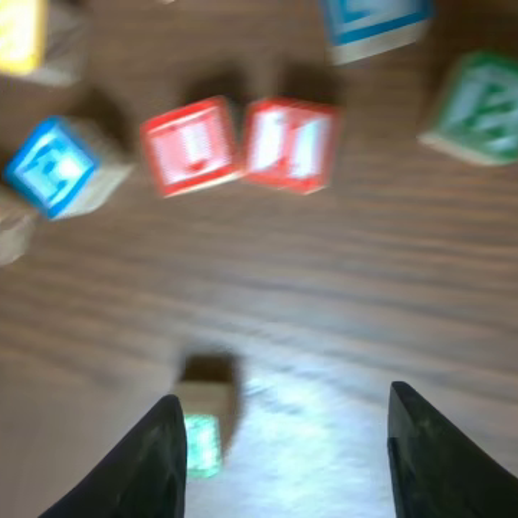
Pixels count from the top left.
Operator: Turn the picture a quarter turn counterclockwise: would the yellow-faced cube at pixel (5, 22) be below or above the red-framed cube at pixel (189, 144)?
Robot: below
Operator: Plotting raw top-origin pixel (x, y) centers on a standard y-up chart, which point sits nearer the chart's bottom, the red-framed cube at pixel (189, 144) or the yellow-faced cube at pixel (5, 22)?
Robot: the yellow-faced cube
Operator: In a left-right flipped copy of this image, is the gripper to the right or left of the yellow-faced cube at pixel (5, 22)?
Robot: left
